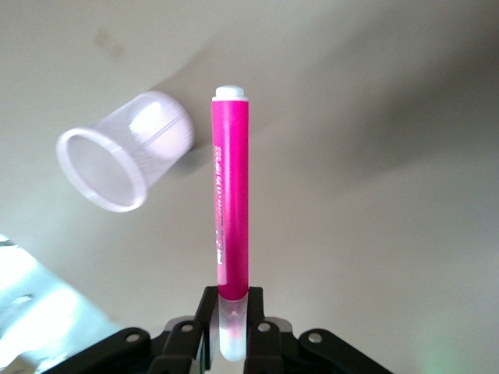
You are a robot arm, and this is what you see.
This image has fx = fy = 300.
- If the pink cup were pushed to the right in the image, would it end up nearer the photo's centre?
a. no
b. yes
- b. yes
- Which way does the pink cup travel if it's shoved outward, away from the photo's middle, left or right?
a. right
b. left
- b. left
